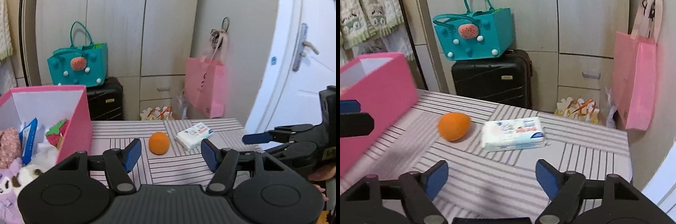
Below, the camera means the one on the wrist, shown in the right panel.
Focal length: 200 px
the tissue pack near <513, 134> aperture needed: 4.3 centimeters
the tissue pack near <513, 134> estimated length: 8.2 centimeters
